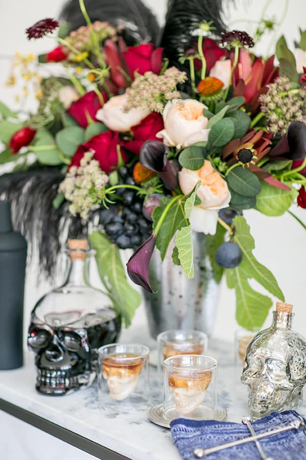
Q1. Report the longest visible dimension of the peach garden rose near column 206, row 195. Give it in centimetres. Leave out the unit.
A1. 8.9

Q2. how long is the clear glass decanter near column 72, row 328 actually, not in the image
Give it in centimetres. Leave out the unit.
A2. 19.4

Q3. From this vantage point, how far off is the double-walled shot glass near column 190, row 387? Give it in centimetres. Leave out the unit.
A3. 90.4

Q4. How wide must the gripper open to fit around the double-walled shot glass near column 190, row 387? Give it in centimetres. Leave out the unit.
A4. 5.9

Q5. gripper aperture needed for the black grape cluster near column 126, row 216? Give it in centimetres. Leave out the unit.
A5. 6.4

